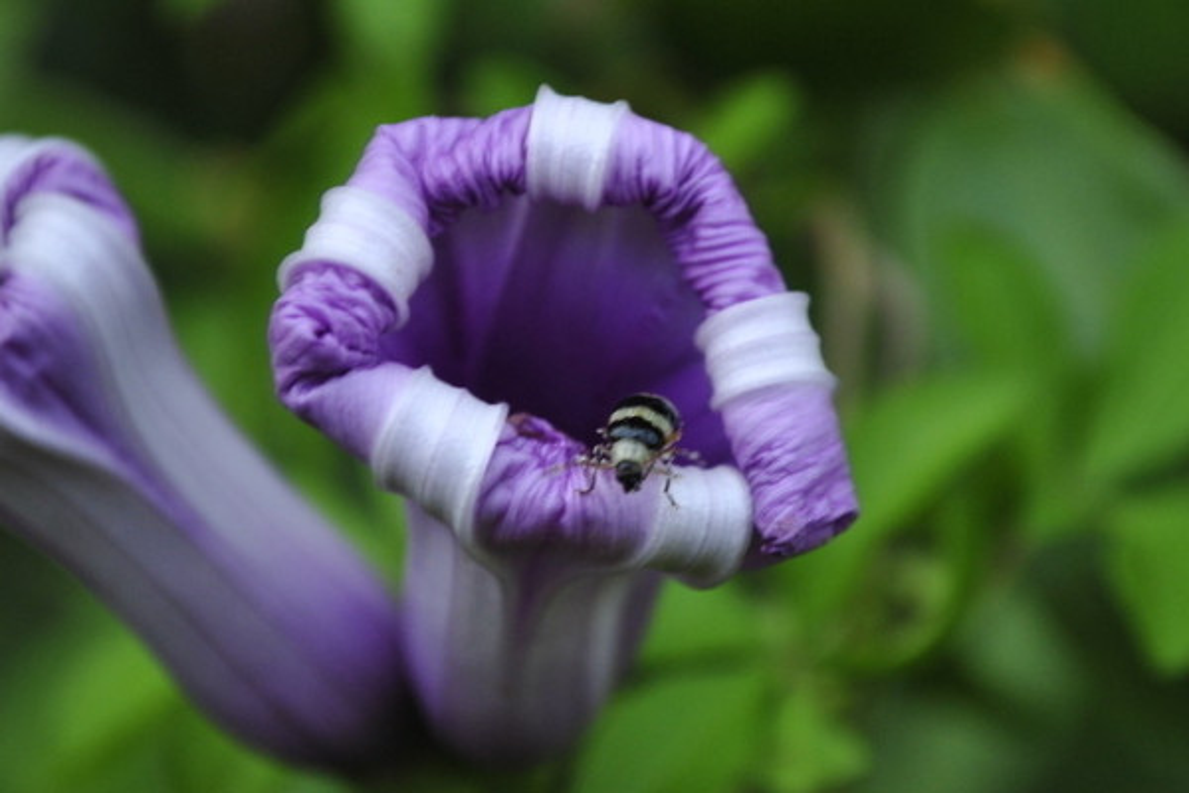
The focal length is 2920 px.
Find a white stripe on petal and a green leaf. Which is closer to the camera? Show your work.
White stripe on petal: at (367, 244), depth ≈ 16.6 cm
Green leaf: at (906, 470), depth ≈ 22.0 cm
Comparison: 16.6 < 22.0
Closer to the camera: white stripe on petal
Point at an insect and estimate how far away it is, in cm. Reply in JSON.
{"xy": [637, 443], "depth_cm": 16.1}
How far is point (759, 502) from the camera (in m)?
0.164
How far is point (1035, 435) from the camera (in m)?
0.226
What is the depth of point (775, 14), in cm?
27.8
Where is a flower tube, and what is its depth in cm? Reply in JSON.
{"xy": [526, 381], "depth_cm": 18.0}
